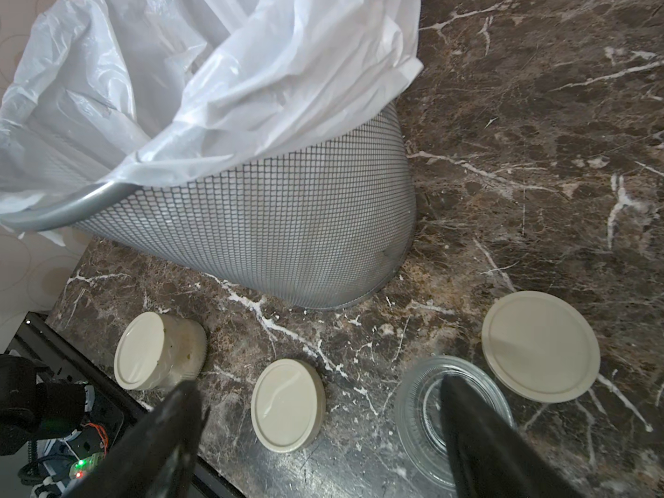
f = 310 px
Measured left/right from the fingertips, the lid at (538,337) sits seventeen centimetres to the right.
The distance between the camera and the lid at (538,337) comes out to twenty-five centimetres.
